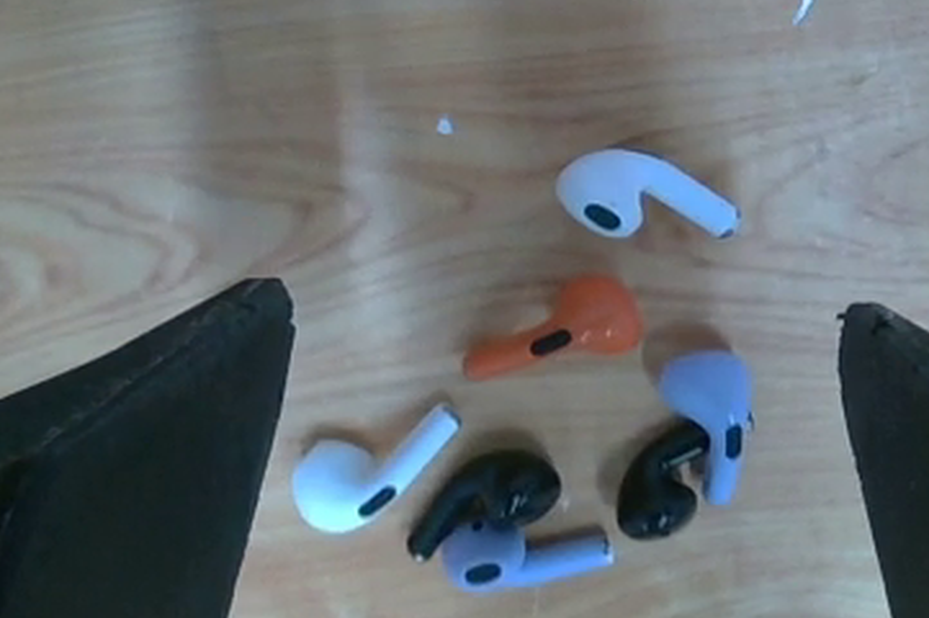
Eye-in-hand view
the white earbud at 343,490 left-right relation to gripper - left
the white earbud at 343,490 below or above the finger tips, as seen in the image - below
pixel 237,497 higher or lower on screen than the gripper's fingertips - lower
